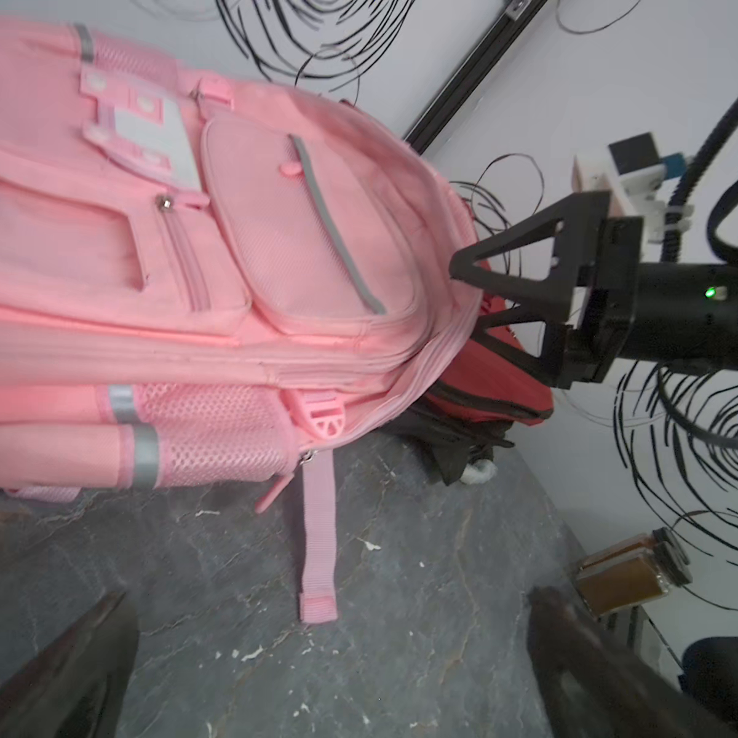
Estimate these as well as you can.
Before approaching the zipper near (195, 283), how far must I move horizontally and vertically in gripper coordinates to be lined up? Left by 7.3 centimeters, up by 2.7 centimeters.
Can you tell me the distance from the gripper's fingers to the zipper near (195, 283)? 17.7 centimeters.
